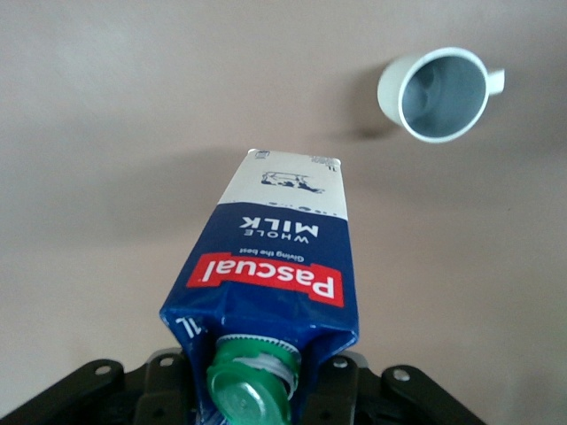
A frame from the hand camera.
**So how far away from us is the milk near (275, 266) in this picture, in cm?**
Approximately 13.2 cm.

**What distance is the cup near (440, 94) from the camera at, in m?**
Approximately 0.394 m.

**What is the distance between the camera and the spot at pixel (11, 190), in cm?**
Approximately 45.6 cm.

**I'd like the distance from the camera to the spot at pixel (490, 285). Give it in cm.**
Approximately 51.9 cm.

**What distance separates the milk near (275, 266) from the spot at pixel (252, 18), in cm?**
Approximately 33.8 cm.

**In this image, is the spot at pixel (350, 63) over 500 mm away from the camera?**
No.

